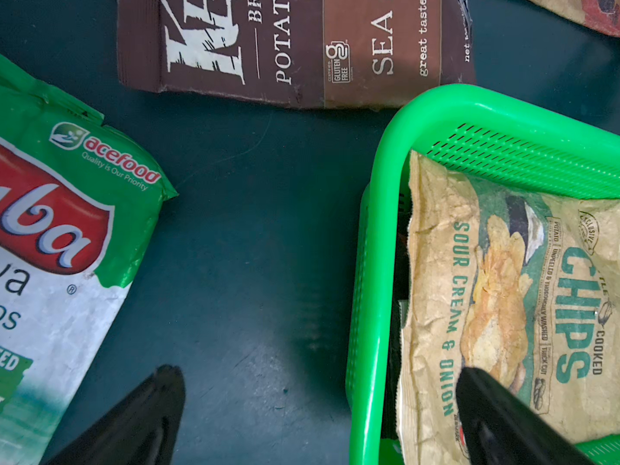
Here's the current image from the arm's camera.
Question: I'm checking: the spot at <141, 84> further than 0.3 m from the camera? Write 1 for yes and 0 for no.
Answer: 0

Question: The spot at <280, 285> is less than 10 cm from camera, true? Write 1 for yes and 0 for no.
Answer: 0

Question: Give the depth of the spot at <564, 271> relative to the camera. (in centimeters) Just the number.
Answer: 24.0

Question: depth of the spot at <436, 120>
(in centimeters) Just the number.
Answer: 17.2

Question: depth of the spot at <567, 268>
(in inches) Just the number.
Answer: 9.5

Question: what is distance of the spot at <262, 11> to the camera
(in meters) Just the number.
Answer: 0.219

